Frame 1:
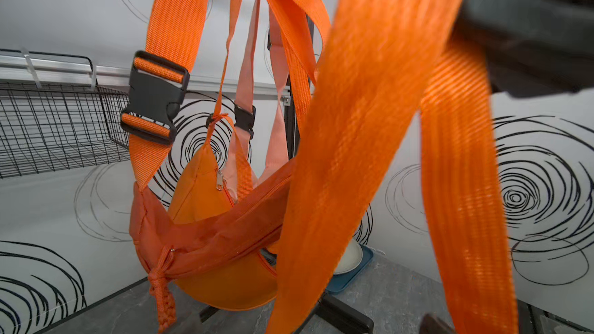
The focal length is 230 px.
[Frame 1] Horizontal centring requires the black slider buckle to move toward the right.
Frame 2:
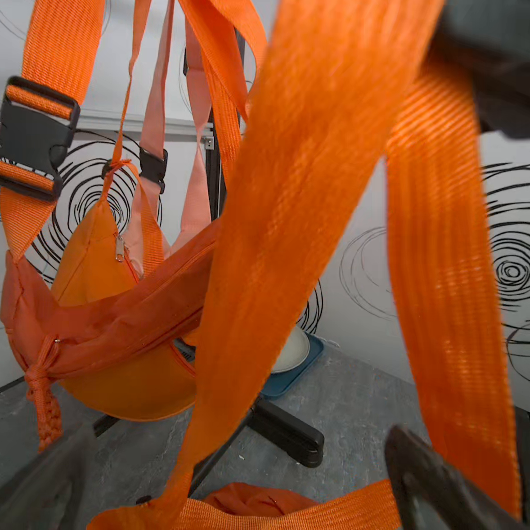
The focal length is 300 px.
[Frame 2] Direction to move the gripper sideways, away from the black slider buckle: right.
